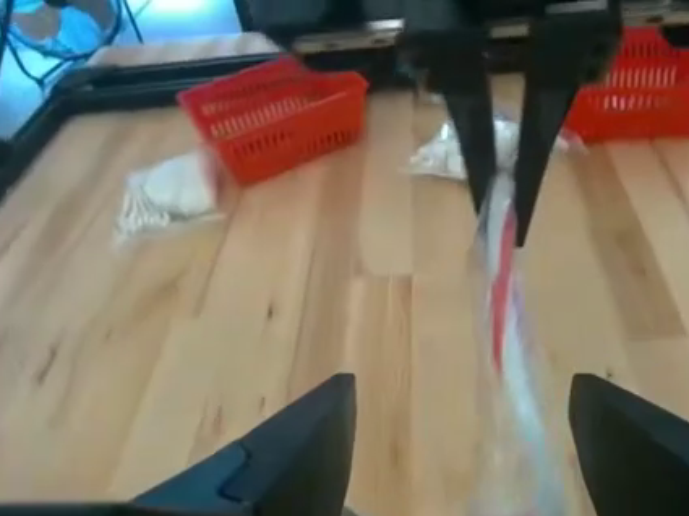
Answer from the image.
| wrist frame vert delta from the gripper's centerline to the red basket at <271, 137> (m; use signs: + is up) | +0.030 |
| the red basket at <271, 137> offset from gripper (L/R) (m; positive means right) | -0.147 |
| the red basket at <271, 137> forward offset from fingertips along the tool axis (m) | 0.387 |
